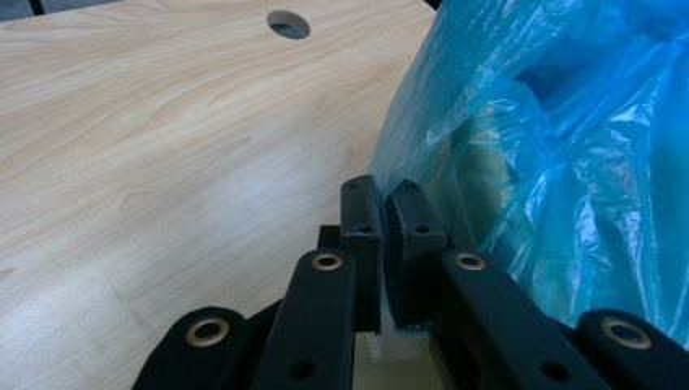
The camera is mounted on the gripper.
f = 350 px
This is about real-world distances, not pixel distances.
the spot at (407, 291) to the spot at (668, 156) straight line: 10.2 centimetres
estimated 3D distance, the spot at (403, 288) to the spot at (25, 143): 28.8 centimetres
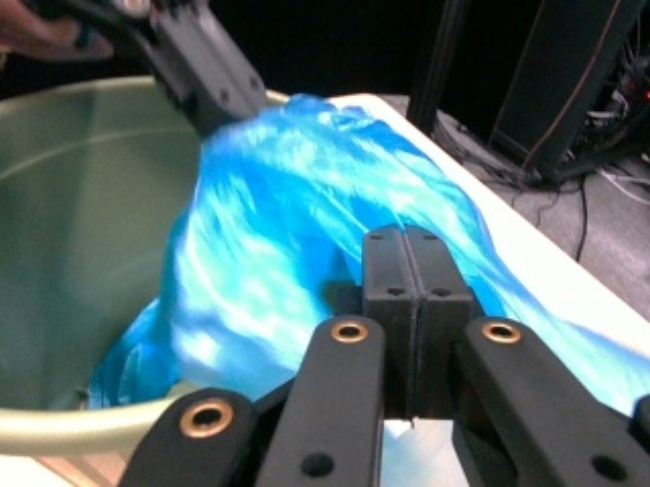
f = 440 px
the spot at (128, 49) to the spot at (76, 404) straight line: 28.2 centimetres
estimated 3D distance, the spot at (541, 173) to the spot at (106, 210): 162.5 centimetres
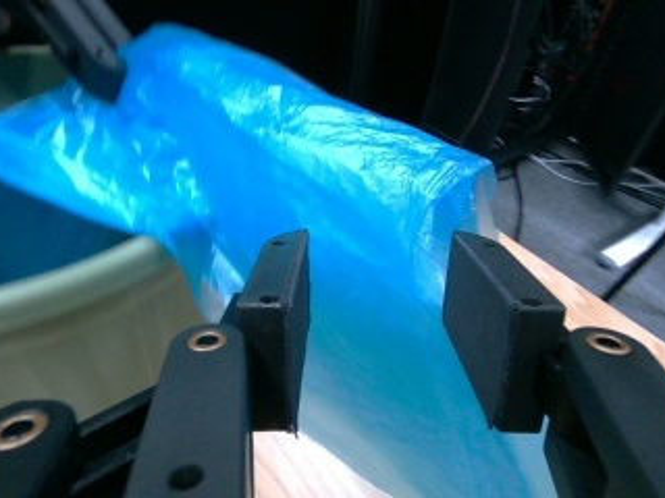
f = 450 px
the spot at (173, 386) to the spot at (543, 185) straight line: 196.7 centimetres
estimated 3D distance, the spot at (572, 225) to the spot at (535, 422): 174.8 centimetres
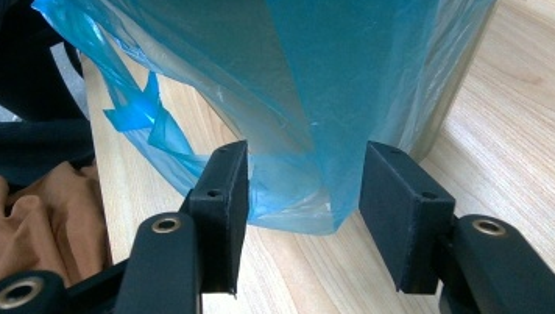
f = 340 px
the spot at (507, 127) to the spot at (470, 230) straight line: 21.5 centimetres
estimated 3D distance, the spot at (17, 102) to the spot at (463, 178): 52.8 centimetres
